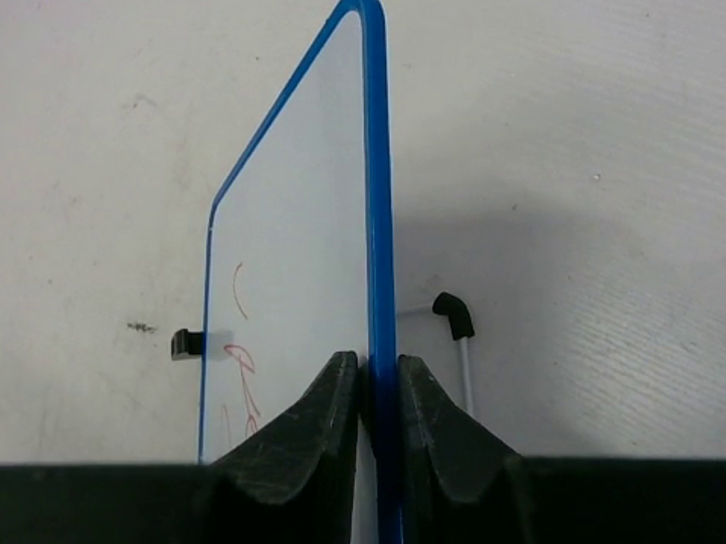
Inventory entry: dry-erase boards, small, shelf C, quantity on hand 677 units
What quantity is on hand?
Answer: The quantity on hand is 677 units.
Depth of the board near (296, 209) from the viewer? Round it. Reply in plain English.
Answer: 8 inches from the camera.
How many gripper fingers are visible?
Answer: Two gripper fingers are visible.
What's the distance to the black cap near (461, 334) from the camera position? Round it. Reply in plain English.
Answer: Its depth is about 11 inches.
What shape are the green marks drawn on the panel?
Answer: The marks drawn on the panel are red, not green, and they are thin, curving scribbles.
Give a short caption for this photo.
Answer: Gripper holding a whiteboard by its edge
what is distance of pixel (713, 18) to the camera
Round it. Reply in plain English.
Answer: 10 inches, roughly.
